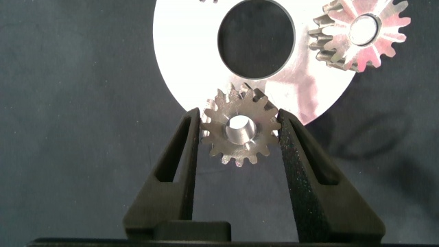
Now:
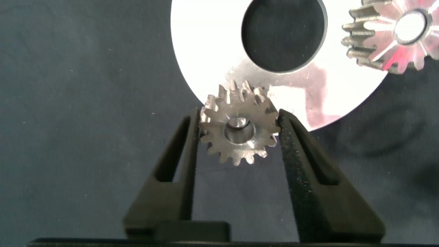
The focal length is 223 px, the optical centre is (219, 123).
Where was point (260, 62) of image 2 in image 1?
[238, 71]
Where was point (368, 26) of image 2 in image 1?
[326, 31]
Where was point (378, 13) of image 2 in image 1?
[333, 20]
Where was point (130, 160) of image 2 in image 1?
[118, 167]
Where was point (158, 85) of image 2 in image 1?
[142, 93]
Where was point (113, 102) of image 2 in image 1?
[100, 111]
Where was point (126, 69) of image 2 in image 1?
[111, 79]
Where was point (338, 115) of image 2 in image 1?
[316, 115]
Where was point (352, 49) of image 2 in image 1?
[320, 52]
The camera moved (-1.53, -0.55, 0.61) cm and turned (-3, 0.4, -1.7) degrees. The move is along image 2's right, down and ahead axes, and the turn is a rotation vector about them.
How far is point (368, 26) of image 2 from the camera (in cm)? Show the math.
Match in image 1: (326, 31)
Lens distortion: small
Corrected for the turn = (326, 31) rotated by (3, -0.4, 1.7) degrees = (329, 21)
Shift in x = 329 - 368 = -39 px
Pixels from centre = 329 - 219 = 110 px
Depth = (focal length * move right - pixels from centre * move ahead) / shift = (223 * (-1.53) - 110 * 0.61) / (-39) = (-341.19 - 67.1) / (-39) = -408.29 / (-39) = 10.5 cm
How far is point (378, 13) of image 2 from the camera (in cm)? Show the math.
Match in image 1: (333, 20)
Lens distortion: small
Corrected for the turn = (333, 20) rotated by (3, -0.4, 1.7) degrees = (337, 9)
Shift in x = 337 - 378 = -41 px
Pixels from centre = 337 - 219 = 118 px
Depth = (focal length * move right - pixels from centre * move ahead) / shift = (223 * (-1.53) - 118 * 0.61) / (-41) = (-341.19 - 71.98) / (-41) = -413.17 / (-41) = 10.1 cm
